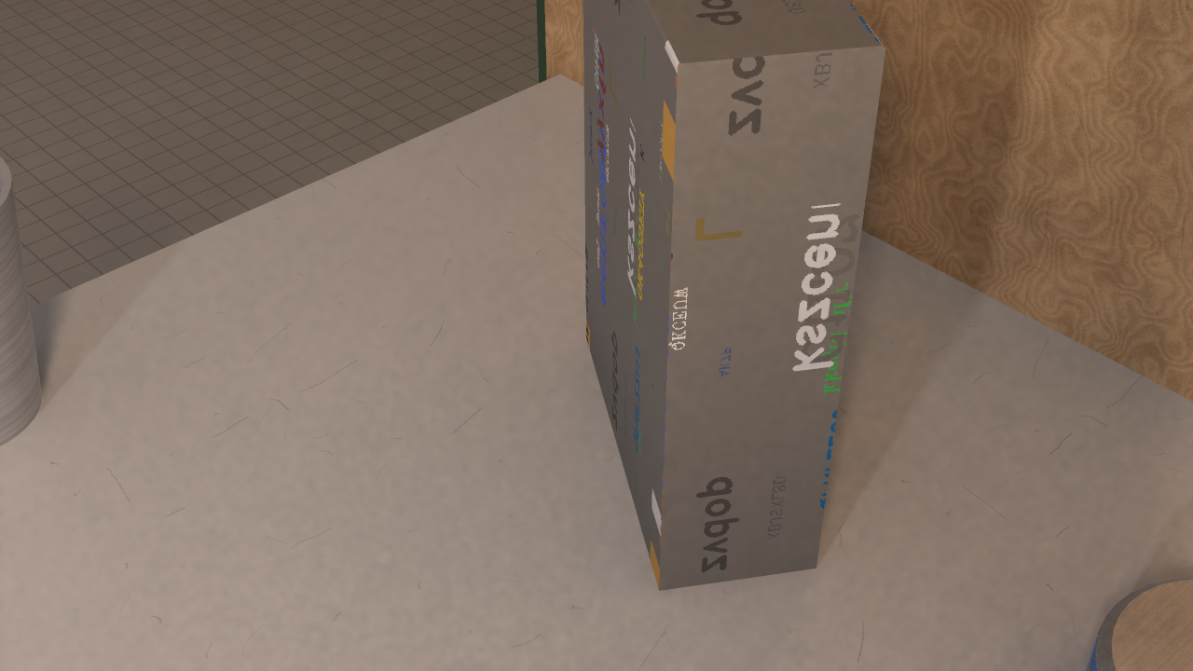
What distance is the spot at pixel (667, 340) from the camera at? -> 17.8 inches
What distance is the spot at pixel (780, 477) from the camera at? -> 19.7 inches
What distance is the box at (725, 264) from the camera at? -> 17.2 inches
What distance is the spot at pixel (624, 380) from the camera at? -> 21.5 inches
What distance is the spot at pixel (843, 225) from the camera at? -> 17.2 inches
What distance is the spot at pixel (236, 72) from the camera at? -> 107.5 inches
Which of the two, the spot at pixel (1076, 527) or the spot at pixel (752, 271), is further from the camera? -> the spot at pixel (1076, 527)
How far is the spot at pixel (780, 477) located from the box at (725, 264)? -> 3.8 inches
